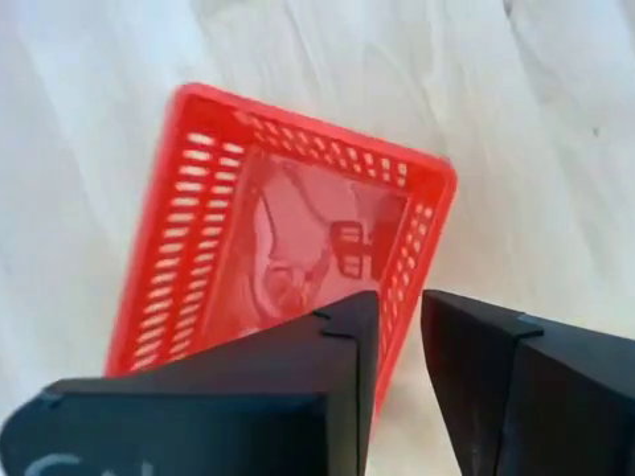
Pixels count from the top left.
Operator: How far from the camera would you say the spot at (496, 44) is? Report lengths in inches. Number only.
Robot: 7.8
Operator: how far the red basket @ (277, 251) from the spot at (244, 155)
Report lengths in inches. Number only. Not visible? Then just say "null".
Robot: 2.1
